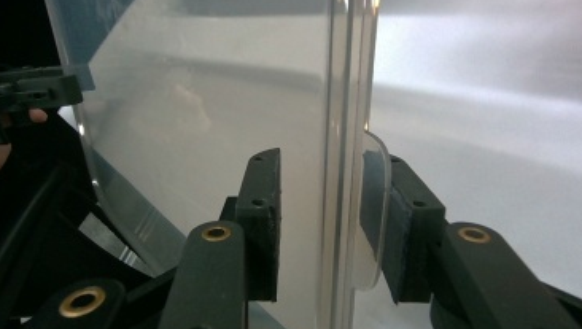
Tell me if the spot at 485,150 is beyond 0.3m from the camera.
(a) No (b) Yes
a
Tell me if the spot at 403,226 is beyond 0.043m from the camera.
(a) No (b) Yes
b
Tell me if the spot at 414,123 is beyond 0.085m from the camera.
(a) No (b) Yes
b
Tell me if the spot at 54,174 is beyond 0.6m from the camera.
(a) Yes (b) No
b
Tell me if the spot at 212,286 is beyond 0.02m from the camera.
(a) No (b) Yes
b
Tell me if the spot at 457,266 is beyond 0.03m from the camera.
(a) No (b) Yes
b
